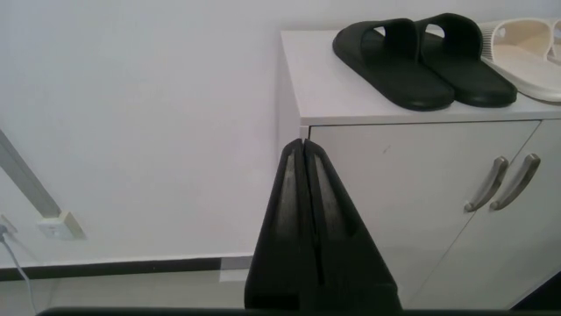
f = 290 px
Question: Please determine whether the spot at (238, 128) is closer to the camera than the black slippers at pixel (425, 61). Reply YES or NO.
Answer: NO

Question: If you measured straight from the spot at (77, 197) to the spot at (159, 124) with a ruler, what would you get? [millimeters] Tell me briefly.
Answer: I'd say 294mm.

Question: Along the viewing direction, how far away is the spot at (77, 197)? [millimeters] Tell me briefly.
Answer: That's 635mm.

Question: What's the distance from my viewpoint to the spot at (231, 16)? [millimeters] Tell me briefly.
Answer: 430mm.

